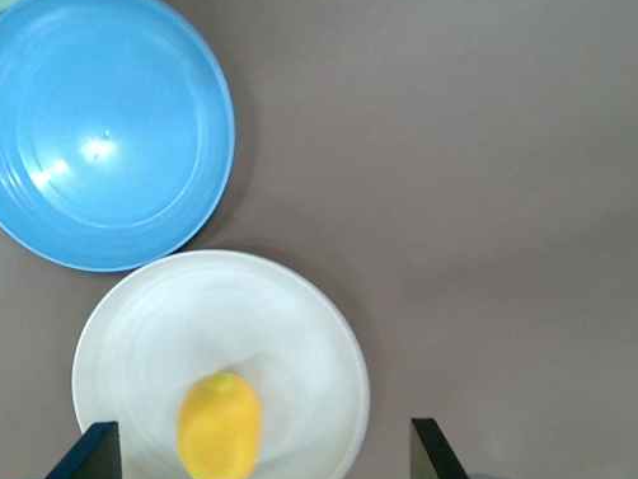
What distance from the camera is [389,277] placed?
37.8 cm

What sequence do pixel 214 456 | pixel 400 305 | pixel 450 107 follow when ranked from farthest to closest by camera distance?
pixel 400 305
pixel 450 107
pixel 214 456

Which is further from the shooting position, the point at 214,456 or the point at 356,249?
the point at 356,249

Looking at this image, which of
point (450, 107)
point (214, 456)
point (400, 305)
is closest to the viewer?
point (214, 456)

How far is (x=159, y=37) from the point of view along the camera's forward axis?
0.334 meters

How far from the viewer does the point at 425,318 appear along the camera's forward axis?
0.383 meters

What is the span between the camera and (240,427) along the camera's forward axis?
13.42 inches

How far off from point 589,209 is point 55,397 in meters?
0.443

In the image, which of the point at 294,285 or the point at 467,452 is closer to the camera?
the point at 294,285

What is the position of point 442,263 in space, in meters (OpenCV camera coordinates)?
(0.094, 0.018, 0.377)

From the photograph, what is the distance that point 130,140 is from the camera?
0.352 metres

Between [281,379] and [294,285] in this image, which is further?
[281,379]

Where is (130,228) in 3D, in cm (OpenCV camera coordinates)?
(-13.9, -0.8, 35.7)

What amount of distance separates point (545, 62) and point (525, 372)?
232 mm

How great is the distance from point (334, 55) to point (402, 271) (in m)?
0.166

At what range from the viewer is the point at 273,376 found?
375 millimetres

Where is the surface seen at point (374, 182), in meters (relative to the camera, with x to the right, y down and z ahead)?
(0.040, -0.042, 0.367)

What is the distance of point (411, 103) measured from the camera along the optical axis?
357 mm

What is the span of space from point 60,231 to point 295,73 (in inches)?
8.14

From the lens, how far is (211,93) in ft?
1.111

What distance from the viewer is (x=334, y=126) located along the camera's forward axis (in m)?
0.360

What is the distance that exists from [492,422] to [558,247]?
0.488ft

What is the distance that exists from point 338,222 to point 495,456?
23.1 centimetres
